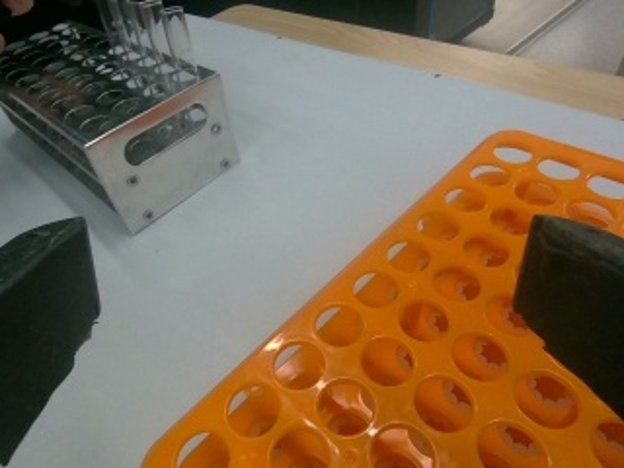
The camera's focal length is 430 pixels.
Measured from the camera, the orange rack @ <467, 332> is 15.9 cm away.
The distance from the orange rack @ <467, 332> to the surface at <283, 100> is 28.8 cm.
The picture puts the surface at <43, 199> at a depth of 31.9 cm.
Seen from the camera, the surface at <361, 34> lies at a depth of 51.6 cm.
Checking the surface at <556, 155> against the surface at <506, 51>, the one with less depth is the surface at <556, 155>.
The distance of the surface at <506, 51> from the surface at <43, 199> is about 198.6 cm.
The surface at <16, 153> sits 37.2 cm from the camera.
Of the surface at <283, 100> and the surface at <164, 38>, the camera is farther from the surface at <283, 100>.
